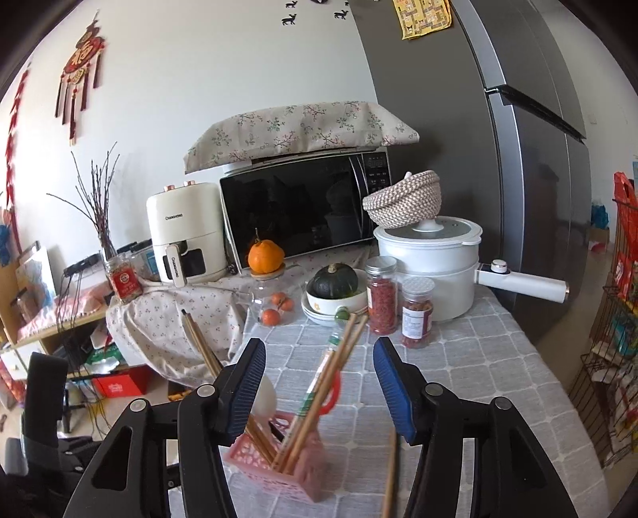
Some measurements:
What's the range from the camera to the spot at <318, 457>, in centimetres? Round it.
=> The spot at <318, 457> sits about 22 cm away.
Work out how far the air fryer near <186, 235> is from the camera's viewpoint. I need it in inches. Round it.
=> Maybe 23 in.
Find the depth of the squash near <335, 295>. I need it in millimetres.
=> The camera is 508 mm from the squash near <335, 295>.
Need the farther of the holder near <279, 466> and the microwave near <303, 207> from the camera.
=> The microwave lies farther out.
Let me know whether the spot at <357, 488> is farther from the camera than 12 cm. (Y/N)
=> Y
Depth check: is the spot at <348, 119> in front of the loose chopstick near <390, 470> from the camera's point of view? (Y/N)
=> N
